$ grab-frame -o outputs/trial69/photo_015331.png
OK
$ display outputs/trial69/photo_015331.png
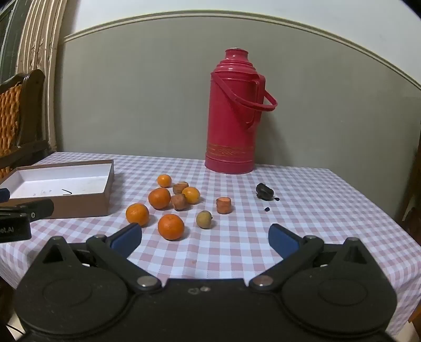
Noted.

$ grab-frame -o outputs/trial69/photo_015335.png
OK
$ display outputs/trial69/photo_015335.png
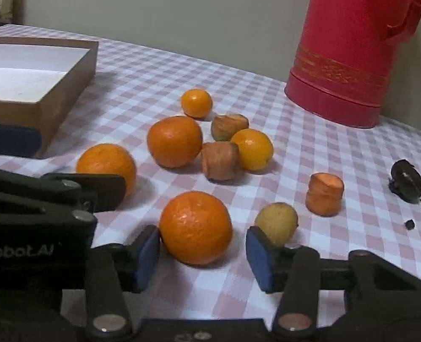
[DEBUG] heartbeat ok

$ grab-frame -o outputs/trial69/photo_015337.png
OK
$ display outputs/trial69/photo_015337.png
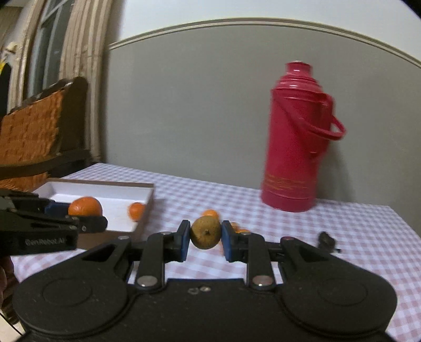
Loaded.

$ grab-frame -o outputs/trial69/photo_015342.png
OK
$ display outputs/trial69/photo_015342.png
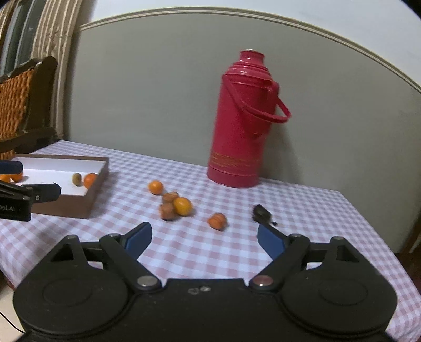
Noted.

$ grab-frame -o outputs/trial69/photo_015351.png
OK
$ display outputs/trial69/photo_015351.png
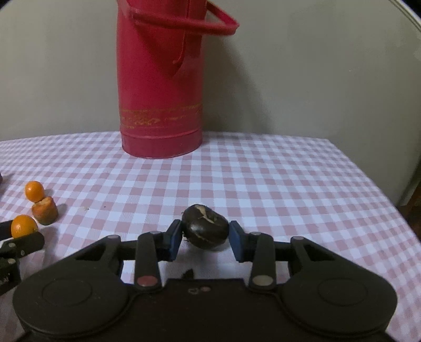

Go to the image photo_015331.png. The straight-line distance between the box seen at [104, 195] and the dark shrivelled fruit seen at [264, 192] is 12.4 inches.
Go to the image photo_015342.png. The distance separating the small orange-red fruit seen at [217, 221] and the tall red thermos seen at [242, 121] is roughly 10.1 inches.
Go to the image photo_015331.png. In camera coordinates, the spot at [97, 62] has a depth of 23.9 inches.
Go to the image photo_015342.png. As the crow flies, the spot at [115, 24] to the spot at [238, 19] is 19.2 inches.
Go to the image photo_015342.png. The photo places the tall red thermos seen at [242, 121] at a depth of 17.9 inches.
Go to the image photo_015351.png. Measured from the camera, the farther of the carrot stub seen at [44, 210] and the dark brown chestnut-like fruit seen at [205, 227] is the carrot stub.
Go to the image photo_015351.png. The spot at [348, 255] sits 6.3 inches from the camera.
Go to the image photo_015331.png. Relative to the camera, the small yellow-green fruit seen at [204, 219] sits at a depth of 11.9 inches.
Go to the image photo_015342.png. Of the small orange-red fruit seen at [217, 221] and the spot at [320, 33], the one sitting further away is the spot at [320, 33].
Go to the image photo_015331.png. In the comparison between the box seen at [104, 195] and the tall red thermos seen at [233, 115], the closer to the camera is the box.
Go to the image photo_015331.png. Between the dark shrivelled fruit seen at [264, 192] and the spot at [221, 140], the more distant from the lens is the spot at [221, 140].
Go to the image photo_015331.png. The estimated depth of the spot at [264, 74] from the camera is 23.3 inches.
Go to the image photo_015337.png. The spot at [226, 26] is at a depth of 20.1 inches.
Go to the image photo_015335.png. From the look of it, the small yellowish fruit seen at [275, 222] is 6.9 inches from the camera.
